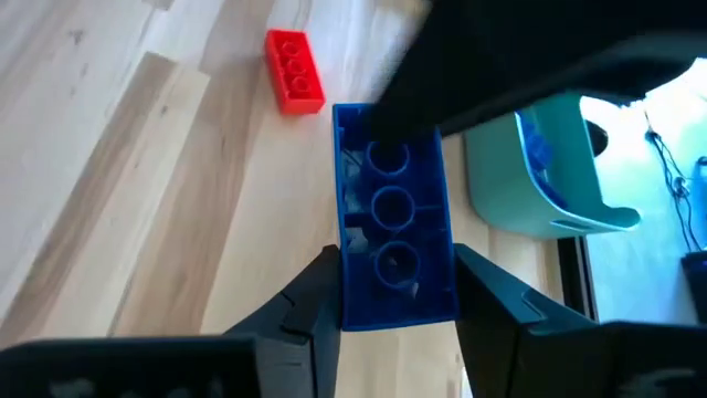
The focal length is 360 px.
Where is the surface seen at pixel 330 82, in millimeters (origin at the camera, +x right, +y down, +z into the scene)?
(-26, -102, 312)

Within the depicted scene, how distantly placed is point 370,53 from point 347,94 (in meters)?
0.061

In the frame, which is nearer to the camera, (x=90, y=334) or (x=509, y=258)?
(x=90, y=334)

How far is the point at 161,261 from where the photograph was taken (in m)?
0.209

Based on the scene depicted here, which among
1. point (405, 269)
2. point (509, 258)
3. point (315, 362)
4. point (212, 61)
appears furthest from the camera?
point (509, 258)

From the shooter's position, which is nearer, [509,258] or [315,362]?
[315,362]

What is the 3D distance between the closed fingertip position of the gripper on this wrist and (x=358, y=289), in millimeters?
18

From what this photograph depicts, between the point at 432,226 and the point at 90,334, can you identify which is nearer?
the point at 432,226

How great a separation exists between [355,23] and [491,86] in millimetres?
312

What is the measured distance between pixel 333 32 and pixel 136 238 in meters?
0.242

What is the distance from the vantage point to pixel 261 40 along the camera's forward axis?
29.3cm

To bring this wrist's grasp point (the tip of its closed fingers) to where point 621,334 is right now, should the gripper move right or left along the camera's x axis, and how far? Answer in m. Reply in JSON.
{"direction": "right", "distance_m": 0.019}

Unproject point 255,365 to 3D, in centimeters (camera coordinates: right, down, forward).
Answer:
(-1.2, 1.8, 3.9)

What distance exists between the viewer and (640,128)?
2534mm

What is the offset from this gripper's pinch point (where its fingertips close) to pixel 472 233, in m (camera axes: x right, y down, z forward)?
(0.091, 0.012, 0.219)

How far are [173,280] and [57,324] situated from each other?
0.055m

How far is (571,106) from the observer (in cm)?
40.2

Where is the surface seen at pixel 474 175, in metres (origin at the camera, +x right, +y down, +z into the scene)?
(0.106, -0.023, 0.336)

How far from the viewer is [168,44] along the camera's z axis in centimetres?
25.5

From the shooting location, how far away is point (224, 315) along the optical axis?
0.704ft

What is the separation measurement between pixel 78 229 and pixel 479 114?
216 mm

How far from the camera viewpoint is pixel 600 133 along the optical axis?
1.356 feet

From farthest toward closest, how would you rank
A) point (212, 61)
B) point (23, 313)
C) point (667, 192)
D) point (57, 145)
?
1. point (667, 192)
2. point (212, 61)
3. point (57, 145)
4. point (23, 313)

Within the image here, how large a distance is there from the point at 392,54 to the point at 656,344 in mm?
361

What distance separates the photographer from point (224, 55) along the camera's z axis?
0.273 metres

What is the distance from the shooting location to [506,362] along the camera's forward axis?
0.065 m

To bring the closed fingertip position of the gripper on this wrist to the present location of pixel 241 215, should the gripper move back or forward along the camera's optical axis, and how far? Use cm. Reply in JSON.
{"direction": "forward", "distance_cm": 13.0}
